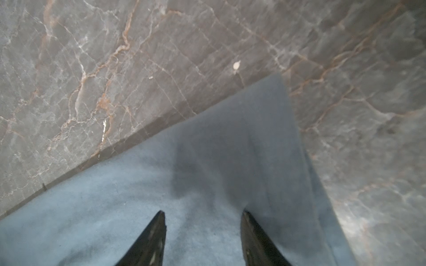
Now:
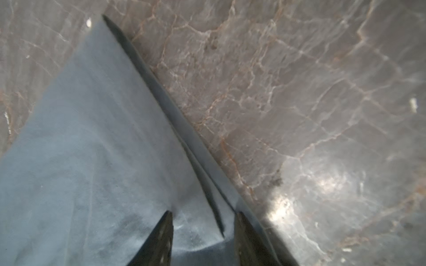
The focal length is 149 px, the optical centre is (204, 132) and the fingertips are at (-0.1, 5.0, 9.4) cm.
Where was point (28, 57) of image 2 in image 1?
[151, 78]
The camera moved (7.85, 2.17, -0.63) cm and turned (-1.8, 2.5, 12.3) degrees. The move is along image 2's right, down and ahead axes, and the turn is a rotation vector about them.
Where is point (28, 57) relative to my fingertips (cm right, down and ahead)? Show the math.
In image 1: (151, 78)
Lens distortion: small
Without the rotation = (151, 78) rotated by (1.8, -2.5, -12.3) degrees = (132, 85)
Disparity in x = 132 - 28 = 104 px
Pixels from centre = 132 - 204 = -72 px
Depth = (focal length * move right - pixels from centre * move ahead) / disparity = (149 * 7.85 - (-72) * (-0.63)) / 104 = (1169.65 - 45.36) / 104 = 1124.29 / 104 = 10.8 cm
Right of the camera: about -12.8 cm
Down from the camera: about -5.2 cm
From the fingertips = (right, down, depth) - fingertips = (-12.8, -5.2, 10.8) - (-0.1, 5.0, 9.4) = (-12.7, -10.2, 1.4) cm
Between the fingers? no
